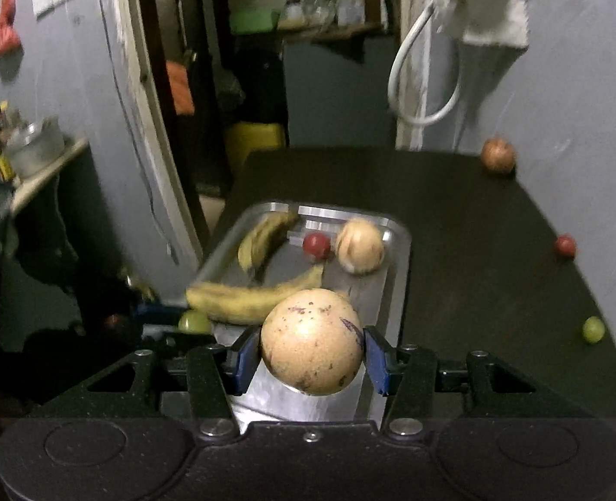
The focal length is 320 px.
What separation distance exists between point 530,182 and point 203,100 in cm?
144.6

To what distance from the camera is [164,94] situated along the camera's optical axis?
82.5cm

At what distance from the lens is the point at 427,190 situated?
0.45 m

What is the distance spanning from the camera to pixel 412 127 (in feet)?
2.57

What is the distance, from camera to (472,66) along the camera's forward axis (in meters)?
0.57

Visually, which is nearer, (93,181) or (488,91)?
(488,91)

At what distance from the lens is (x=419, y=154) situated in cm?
53.2

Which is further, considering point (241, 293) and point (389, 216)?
point (389, 216)

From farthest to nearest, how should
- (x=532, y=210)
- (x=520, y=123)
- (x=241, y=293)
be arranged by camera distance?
(x=520, y=123)
(x=532, y=210)
(x=241, y=293)

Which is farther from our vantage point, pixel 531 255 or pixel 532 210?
pixel 532 210

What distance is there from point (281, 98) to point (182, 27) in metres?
0.65

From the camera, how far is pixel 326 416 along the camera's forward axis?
22.5 centimetres

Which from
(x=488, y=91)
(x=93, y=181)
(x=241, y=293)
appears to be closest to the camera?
(x=241, y=293)

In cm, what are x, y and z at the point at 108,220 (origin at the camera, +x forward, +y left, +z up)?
(100.3, 71.7, 10.9)

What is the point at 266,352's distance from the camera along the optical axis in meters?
0.12

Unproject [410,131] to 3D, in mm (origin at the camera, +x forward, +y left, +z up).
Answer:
(792, -270, 318)

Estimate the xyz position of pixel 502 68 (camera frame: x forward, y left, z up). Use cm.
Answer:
(45.5, -36.2, 34.4)

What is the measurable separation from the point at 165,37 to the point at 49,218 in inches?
39.78

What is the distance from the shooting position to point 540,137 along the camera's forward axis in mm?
385

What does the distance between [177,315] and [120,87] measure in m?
0.80

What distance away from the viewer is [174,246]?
108.9cm

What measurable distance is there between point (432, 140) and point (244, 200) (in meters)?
0.58

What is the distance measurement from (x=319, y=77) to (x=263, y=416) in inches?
43.10
